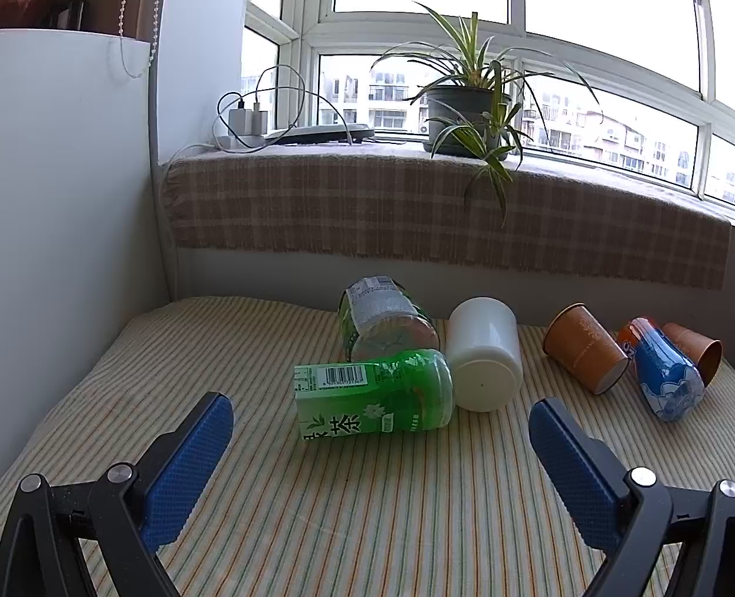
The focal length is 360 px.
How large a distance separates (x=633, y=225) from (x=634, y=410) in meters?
0.273

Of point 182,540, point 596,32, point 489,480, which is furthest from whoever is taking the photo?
point 596,32

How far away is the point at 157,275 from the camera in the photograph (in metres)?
0.517

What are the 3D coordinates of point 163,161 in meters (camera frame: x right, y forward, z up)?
(-0.318, 0.473, 0.212)

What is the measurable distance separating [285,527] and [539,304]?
17.20 inches

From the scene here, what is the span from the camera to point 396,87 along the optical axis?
3.563ft

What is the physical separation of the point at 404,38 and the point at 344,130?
0.592m

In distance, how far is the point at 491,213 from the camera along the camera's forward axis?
43.7cm

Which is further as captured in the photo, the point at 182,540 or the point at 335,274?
the point at 335,274

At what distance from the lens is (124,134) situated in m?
0.381

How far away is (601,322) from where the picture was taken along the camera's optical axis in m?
0.484

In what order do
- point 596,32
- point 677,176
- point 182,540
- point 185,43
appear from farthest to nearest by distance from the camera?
1. point 677,176
2. point 596,32
3. point 185,43
4. point 182,540

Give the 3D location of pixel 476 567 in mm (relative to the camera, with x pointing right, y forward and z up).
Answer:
(66, 174, -168)

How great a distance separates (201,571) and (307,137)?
704mm

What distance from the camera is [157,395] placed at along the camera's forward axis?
29.6 centimetres

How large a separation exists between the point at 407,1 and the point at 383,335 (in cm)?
118.9

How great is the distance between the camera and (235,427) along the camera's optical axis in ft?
0.906

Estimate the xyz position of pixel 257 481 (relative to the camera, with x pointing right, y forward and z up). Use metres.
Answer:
(-0.080, 0.231, -0.132)

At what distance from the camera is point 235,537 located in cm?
18.7

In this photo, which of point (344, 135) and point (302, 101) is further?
point (302, 101)

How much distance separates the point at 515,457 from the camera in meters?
0.257

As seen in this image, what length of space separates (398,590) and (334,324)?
313 millimetres

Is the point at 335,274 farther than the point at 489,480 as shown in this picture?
Yes
